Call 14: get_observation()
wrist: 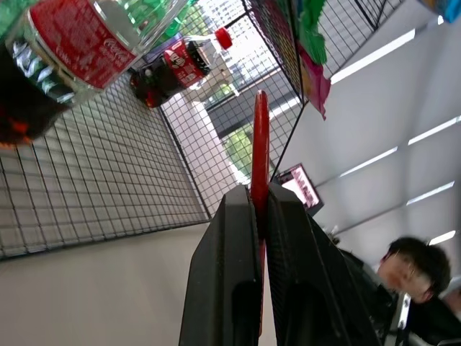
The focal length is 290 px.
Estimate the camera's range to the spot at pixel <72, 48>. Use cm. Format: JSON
{"answer_cm": 14.1}
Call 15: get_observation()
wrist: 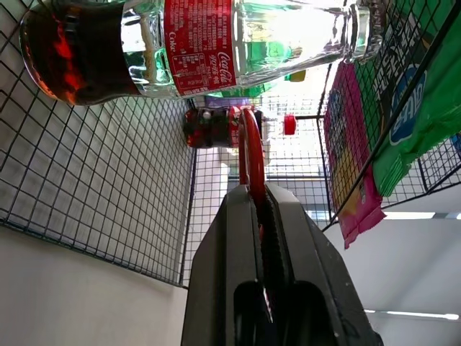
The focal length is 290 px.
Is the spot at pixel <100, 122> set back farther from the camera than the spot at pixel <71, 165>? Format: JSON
{"answer": true}
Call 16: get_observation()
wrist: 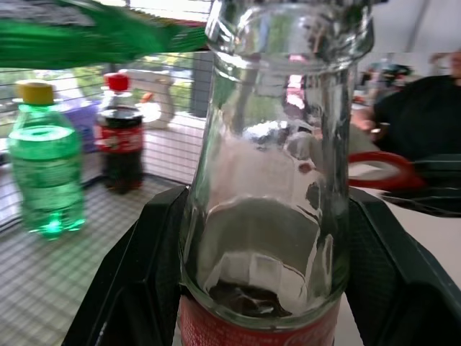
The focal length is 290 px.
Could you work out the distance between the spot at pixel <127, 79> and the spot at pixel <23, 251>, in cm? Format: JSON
{"answer_cm": 22.1}
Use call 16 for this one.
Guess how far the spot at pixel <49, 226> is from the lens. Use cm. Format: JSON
{"answer_cm": 29.3}
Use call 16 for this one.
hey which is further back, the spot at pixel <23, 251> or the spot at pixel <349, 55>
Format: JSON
{"answer": "spot at pixel <23, 251>"}
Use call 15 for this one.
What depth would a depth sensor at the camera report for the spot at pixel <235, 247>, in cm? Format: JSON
{"answer_cm": 6.4}
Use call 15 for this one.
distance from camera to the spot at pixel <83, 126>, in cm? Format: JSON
{"answer_cm": 18.9}
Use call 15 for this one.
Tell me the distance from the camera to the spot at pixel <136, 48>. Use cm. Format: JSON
{"answer_cm": 13.0}
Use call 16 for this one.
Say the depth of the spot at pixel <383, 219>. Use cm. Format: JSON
{"answer_cm": 6.9}
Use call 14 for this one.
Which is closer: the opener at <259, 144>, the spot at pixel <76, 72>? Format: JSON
{"answer": "opener at <259, 144>"}
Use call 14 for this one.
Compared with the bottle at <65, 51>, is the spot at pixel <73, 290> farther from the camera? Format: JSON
{"answer": true}
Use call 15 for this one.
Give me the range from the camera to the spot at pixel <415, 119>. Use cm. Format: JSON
{"answer_cm": 16.4}
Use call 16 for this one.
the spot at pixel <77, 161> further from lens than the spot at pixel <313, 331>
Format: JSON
{"answer": true}
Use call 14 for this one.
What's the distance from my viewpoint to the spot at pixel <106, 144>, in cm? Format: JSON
{"answer_cm": 28.4}
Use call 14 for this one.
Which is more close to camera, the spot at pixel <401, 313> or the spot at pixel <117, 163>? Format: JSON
{"answer": "spot at pixel <401, 313>"}
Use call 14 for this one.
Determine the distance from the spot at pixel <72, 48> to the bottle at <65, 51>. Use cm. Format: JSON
{"answer_cm": 0.4}
